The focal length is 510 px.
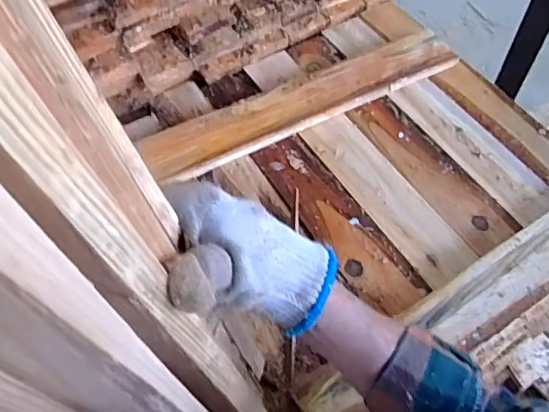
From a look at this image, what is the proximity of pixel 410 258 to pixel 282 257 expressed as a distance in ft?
0.992

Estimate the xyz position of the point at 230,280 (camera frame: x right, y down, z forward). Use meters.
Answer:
(-0.023, 0.041, 0.292)

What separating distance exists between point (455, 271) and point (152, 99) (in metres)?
0.460

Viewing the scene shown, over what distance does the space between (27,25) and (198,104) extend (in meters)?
0.562

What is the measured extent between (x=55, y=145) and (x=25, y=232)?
0.100 ft

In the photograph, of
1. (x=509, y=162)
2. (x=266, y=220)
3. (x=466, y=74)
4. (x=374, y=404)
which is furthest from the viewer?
(x=466, y=74)

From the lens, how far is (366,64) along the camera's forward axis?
0.721m

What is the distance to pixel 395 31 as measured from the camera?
0.783m

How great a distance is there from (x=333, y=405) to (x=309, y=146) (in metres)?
0.323

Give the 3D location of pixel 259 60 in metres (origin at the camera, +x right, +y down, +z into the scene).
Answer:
(-0.019, -0.216, 0.759)

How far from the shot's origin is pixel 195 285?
252 mm

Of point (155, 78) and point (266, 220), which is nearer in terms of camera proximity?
point (266, 220)

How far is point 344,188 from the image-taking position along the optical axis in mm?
636

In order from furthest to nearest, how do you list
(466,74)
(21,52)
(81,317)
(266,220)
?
(466,74) → (266,220) → (81,317) → (21,52)

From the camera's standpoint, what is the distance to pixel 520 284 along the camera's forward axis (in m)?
0.533

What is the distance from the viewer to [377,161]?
656 mm

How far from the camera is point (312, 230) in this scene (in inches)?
23.81

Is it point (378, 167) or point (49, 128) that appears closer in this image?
point (49, 128)

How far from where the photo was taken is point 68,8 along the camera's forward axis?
0.569 metres

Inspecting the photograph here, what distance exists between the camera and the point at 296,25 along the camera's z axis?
776 mm

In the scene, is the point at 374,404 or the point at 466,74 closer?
the point at 374,404

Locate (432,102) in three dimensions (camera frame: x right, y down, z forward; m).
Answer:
(0.226, -0.147, 0.707)

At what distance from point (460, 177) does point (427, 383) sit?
36.5 cm
